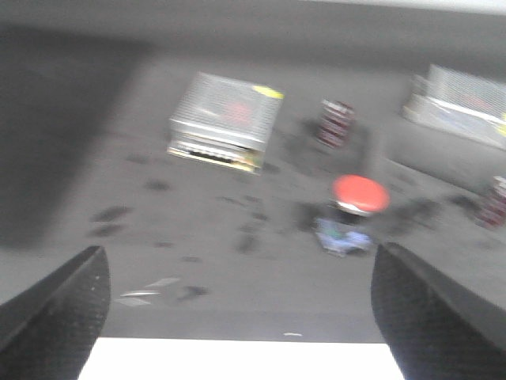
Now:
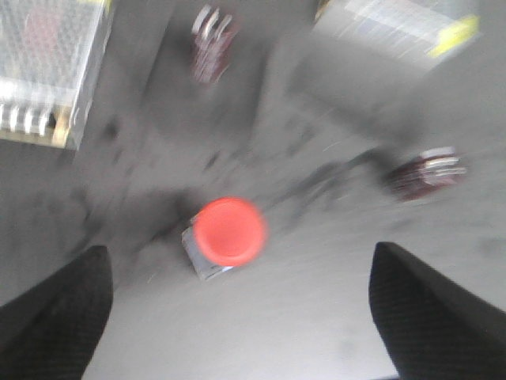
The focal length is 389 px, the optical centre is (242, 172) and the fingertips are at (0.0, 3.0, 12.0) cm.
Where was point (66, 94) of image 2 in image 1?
[256, 143]
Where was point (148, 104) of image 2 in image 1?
[294, 159]
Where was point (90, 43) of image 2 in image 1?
[272, 118]
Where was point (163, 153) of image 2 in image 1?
[305, 183]
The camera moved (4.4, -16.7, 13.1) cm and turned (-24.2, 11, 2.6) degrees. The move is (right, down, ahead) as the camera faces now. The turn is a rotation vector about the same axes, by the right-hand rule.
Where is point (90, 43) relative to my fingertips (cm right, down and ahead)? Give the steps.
In image 1: (272, 118)
Lens distortion: small
With the camera's turn undone = (272, 118) rotated by (24.2, -11, -2.6) degrees = (187, -73)
Shift in y = -73 - 43 = -116 px
Pixels from centre = -73 - 172 = -245 px
Depth = (focal length × move down - pixels from centre × move ahead) / shift = (389 × (-16.7) - (-245) × 13.1) / (-116) = (-6496.3 - (-3209.5)) / (-116) = -3286.8 / (-116) = 28.3 cm
Right of the camera = (x - centre x) × depth / focal length = (90 - 242) × 28.3 / 389 = -11.1 cm
Down from the camera = (y - centre y) × depth / focal length = (43 - 172) × 28.3 / 389 = -9.4 cm
From the fingertips = (right, down, depth) - fingertips = (-11.1, -9.4, 28.3) - (0.0, 3.0, 12.0) = (-11.1, -12.4, 16.3) cm
Between the fingers? no
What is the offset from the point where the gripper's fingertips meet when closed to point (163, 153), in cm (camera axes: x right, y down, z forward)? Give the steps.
In image 1: (305, 183)
Lens distortion: small
With the camera's turn undone = (305, 183) rotated by (24.2, -11, -2.6) degrees = (227, 9)
Shift in y = 9 - 153 = -144 px
Pixels from centre = 9 - 172 = -163 px
Depth = (focal length × move down - pixels from centre × move ahead) / shift = (389 × (-16.7) - (-163) × 13.1) / (-144) = (-6496.3 - (-2135.3)) / (-144) = -4361 / (-144) = 30.3 cm
Right of the camera = (x - centre x) × depth / focal length = (163 - 242) × 30.3 / 389 = -6.2 cm
Down from the camera = (y - centre y) × depth / focal length = (153 - 172) × 30.3 / 389 = -1.5 cm
From the fingertips = (right, down, depth) - fingertips = (-6.2, -1.5, 30.3) - (0.0, 3.0, 12.0) = (-6.2, -4.5, 18.3) cm
Between the fingers? no
